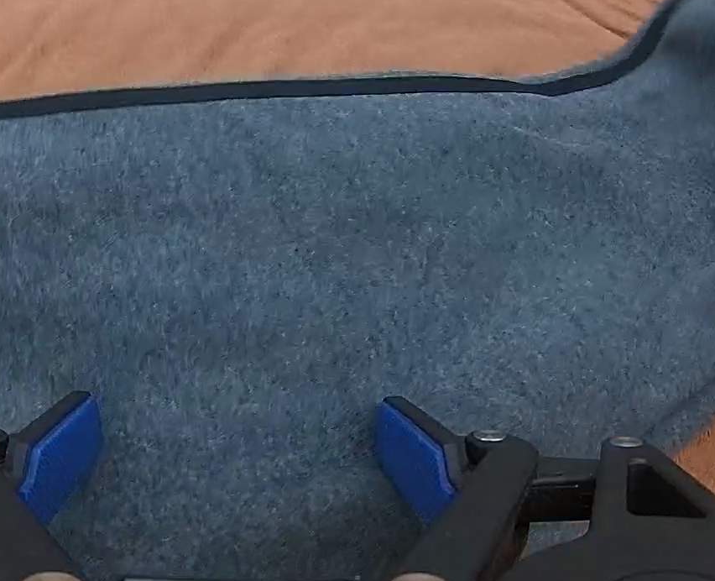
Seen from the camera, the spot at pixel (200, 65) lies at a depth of 28 cm.
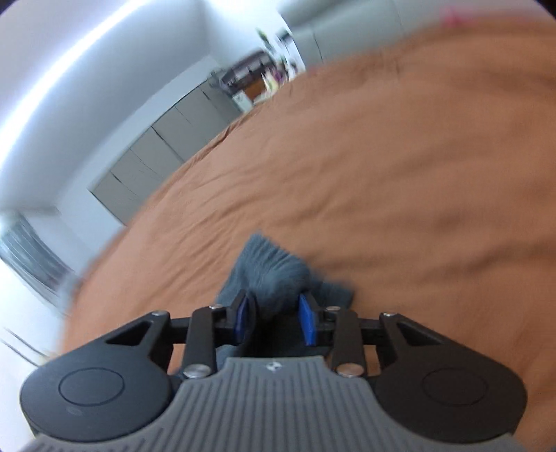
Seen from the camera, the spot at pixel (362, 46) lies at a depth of 99 cm.
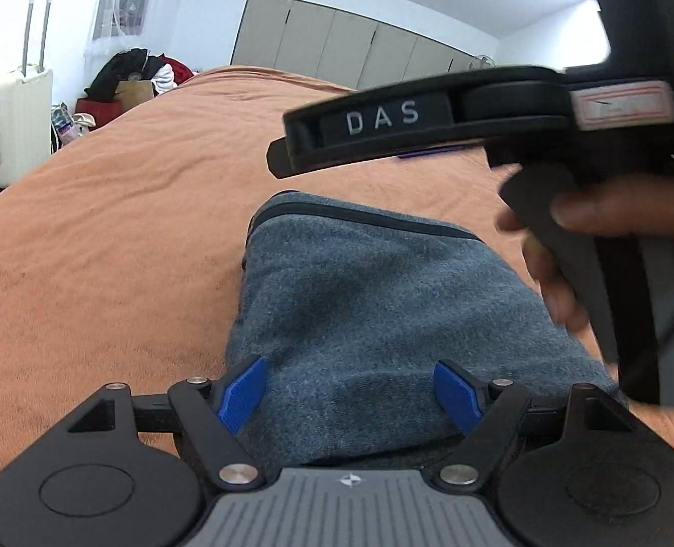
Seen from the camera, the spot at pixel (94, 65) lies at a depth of 185 cm.
